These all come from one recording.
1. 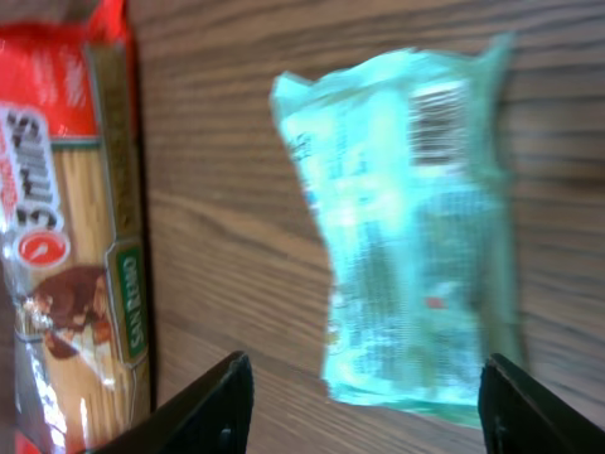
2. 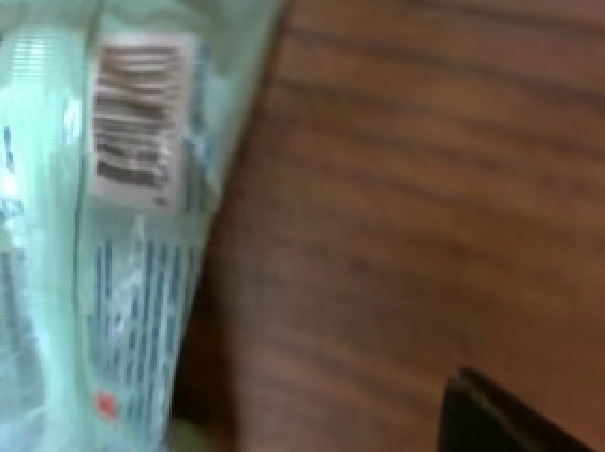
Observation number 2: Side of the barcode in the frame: left.
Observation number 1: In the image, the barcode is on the right.
